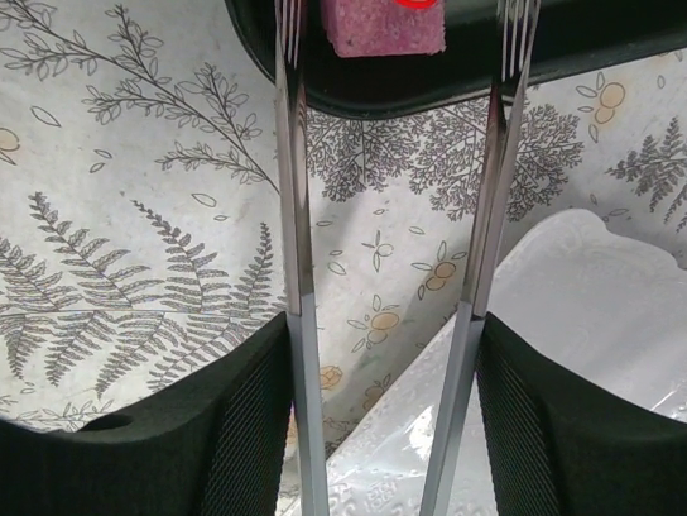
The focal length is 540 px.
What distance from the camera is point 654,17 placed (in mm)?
159

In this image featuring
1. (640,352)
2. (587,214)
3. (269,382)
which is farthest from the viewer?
(640,352)

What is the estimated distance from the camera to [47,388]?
0.235m

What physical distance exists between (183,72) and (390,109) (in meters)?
0.062

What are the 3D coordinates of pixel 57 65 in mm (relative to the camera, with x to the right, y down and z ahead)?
(-79, -53, 156)

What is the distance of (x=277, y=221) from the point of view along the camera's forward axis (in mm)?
202

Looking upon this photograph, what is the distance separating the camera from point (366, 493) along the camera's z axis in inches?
12.92

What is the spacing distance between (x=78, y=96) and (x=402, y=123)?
9.9 cm

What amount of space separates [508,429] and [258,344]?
5.3 cm

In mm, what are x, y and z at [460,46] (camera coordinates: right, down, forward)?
(36, -65, 162)

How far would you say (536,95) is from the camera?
0.188 m

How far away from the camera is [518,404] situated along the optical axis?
89 millimetres

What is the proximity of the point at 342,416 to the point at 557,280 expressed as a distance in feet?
0.429

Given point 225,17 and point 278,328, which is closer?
point 278,328

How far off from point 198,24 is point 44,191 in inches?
2.89

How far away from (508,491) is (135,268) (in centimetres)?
15.5

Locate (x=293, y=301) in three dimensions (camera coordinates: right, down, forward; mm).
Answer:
(-13, 11, 146)

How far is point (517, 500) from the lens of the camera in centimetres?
9.0

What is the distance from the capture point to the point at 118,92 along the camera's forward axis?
0.164m

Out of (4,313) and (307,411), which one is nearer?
(307,411)

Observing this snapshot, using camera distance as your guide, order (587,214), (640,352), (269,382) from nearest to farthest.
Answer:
(269,382) < (587,214) < (640,352)

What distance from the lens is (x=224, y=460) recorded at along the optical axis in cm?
7.8

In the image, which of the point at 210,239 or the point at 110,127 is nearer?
the point at 110,127
